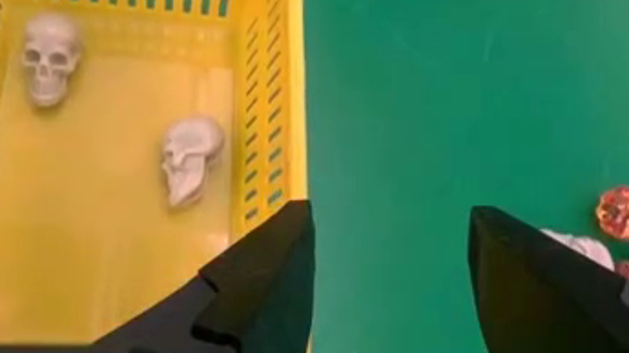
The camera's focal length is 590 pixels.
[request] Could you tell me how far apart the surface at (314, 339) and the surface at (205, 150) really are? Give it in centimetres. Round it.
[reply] 8 centimetres
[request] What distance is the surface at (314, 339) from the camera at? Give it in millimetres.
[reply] 229 millimetres
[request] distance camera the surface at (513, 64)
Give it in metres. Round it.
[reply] 0.29 metres
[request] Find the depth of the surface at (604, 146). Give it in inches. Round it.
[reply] 11 inches
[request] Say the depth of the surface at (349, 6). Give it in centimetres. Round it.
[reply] 27 centimetres
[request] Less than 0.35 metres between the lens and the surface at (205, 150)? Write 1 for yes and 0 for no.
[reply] 1
